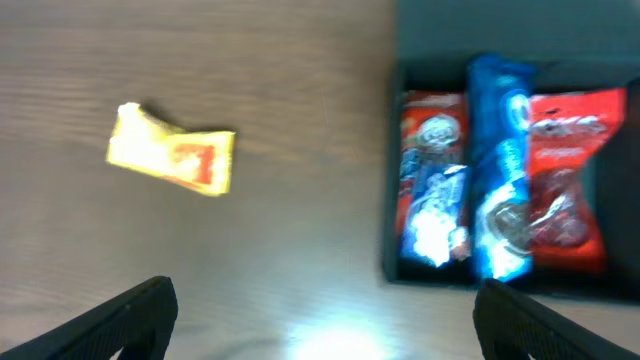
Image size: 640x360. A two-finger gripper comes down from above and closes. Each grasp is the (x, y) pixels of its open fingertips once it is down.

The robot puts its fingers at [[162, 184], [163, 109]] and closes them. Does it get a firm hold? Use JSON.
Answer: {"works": true}

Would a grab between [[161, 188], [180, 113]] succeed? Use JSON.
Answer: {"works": true}

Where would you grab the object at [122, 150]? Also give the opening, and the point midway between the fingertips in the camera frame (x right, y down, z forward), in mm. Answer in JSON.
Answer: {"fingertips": [[163, 184], [185, 121]], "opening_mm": 72, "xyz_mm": [-161, -30, 352]}

